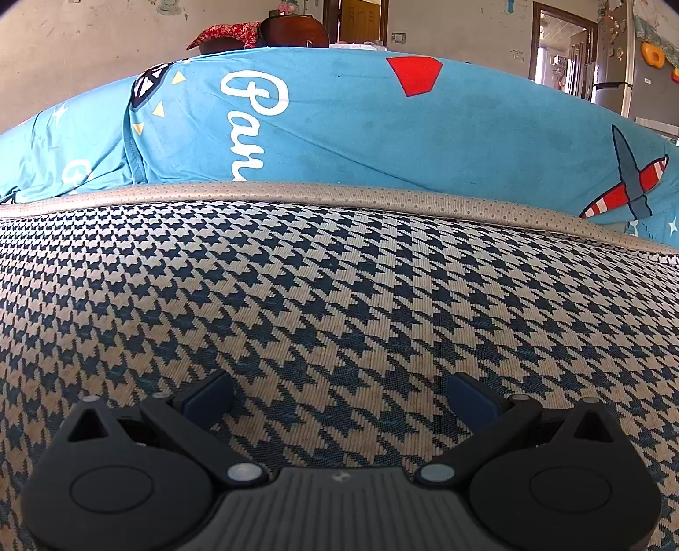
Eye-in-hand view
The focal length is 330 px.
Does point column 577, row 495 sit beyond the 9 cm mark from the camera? No
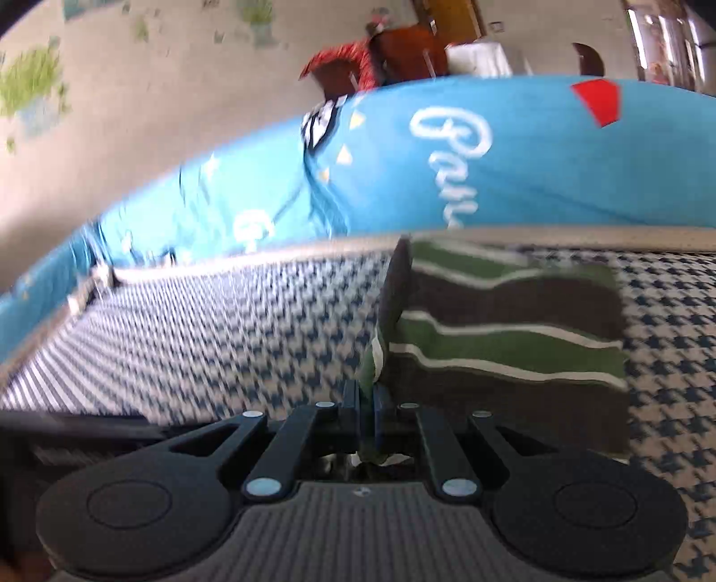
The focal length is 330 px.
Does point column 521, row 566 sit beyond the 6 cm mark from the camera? No
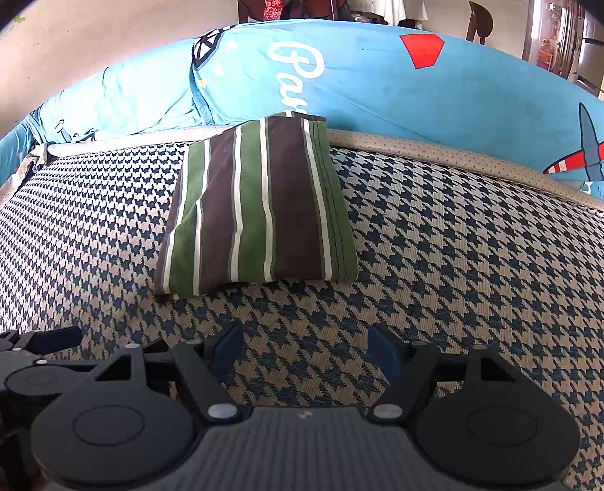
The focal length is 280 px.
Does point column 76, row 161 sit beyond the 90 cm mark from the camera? No
